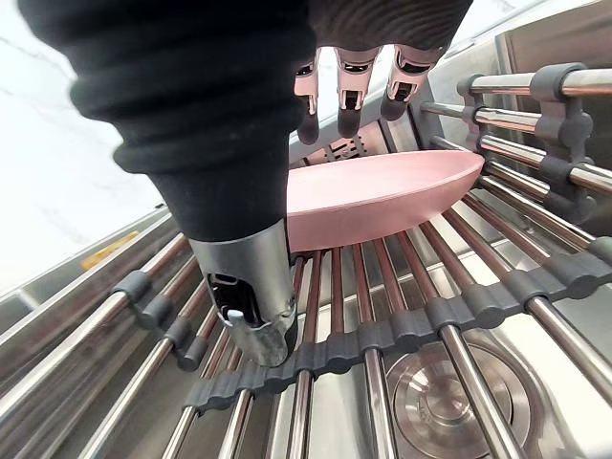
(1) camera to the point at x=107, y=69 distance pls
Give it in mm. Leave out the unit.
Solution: 37
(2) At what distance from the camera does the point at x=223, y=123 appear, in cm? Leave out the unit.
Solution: 4.2
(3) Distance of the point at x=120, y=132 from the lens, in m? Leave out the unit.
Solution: 0.042
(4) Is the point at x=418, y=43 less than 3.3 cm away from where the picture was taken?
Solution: no
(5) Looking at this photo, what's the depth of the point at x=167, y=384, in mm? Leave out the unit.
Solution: 113
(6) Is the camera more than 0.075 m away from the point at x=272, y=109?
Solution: no
